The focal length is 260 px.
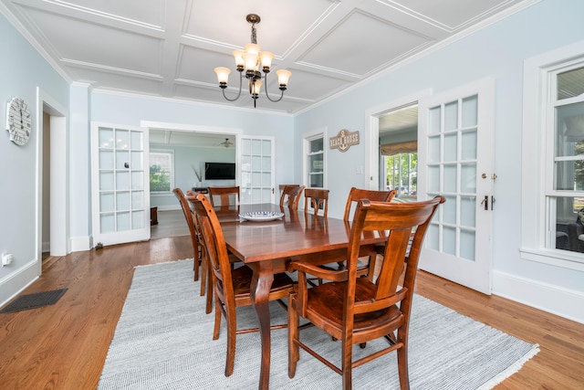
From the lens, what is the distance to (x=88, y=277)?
9.21 feet

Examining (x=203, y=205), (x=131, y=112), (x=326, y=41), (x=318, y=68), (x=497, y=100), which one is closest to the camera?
(x=203, y=205)

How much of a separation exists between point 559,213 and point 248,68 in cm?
277

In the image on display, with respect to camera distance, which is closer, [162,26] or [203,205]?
[203,205]

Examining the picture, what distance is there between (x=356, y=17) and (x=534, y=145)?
1.84 meters

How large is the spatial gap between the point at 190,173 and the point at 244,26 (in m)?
7.81

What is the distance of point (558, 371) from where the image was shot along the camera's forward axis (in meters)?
1.40

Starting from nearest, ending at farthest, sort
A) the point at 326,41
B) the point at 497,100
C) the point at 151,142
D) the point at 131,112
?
1. the point at 497,100
2. the point at 326,41
3. the point at 131,112
4. the point at 151,142

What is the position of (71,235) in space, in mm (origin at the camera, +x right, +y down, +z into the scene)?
(-3247, 592, 3840)

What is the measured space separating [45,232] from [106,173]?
3.85ft

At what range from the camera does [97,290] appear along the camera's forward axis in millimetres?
2461

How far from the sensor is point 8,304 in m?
2.17

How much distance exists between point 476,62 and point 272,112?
371cm

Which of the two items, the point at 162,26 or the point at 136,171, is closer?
the point at 162,26

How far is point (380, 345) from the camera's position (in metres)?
1.61

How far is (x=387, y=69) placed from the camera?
11.1ft

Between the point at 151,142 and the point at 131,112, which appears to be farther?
the point at 151,142

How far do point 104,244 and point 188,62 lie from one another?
10.2 feet

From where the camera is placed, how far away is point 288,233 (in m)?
1.59

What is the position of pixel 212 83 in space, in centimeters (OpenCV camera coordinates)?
(-120, -167, 391)

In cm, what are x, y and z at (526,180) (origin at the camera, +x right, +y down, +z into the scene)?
(194, -12, 215)

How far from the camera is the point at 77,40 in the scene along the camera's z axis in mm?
2727

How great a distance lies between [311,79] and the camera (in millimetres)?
3771
